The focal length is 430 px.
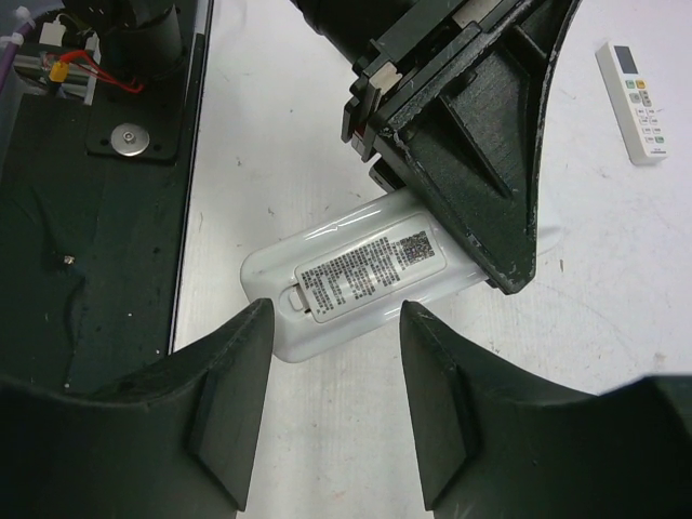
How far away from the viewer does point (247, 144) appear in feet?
1.220

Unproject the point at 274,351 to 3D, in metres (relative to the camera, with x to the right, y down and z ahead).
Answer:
(-0.026, 0.036, 0.162)

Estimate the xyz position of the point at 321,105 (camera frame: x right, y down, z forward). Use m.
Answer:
(-0.021, -0.143, 0.399)

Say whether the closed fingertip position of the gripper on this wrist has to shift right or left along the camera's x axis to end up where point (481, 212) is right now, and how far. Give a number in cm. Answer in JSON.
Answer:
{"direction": "right", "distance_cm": 5.4}

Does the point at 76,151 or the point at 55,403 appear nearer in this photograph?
the point at 55,403

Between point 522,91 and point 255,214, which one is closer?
point 522,91

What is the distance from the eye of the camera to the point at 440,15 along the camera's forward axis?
138mm

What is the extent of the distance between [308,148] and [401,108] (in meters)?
0.254

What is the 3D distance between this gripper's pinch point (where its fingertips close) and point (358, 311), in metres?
0.015

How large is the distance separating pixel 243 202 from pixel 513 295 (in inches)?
9.96

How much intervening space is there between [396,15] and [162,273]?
0.844ft

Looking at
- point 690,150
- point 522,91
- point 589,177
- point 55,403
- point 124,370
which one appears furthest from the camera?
point 690,150

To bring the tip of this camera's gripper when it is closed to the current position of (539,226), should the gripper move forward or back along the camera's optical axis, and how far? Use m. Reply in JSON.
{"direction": "forward", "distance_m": 0.020}

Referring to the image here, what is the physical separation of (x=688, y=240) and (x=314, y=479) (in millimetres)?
451

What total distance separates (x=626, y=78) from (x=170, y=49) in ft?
1.556

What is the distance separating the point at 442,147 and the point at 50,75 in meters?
0.340

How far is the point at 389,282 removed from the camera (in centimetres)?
16.3

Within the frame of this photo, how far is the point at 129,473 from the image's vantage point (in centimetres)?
5.6

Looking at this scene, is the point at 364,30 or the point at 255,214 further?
the point at 255,214

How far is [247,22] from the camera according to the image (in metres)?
0.407

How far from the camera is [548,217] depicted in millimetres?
172

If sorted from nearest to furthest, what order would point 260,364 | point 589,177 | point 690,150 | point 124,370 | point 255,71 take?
point 260,364 < point 124,370 < point 255,71 < point 589,177 < point 690,150

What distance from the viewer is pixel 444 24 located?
0.468 feet

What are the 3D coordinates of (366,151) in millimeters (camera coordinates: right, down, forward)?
(9, -44, 176)

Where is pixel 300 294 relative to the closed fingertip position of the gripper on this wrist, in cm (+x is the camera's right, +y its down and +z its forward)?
(-1.4, -0.5, 1.1)

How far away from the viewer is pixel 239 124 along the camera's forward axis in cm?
37.6

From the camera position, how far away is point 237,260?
13.49 inches
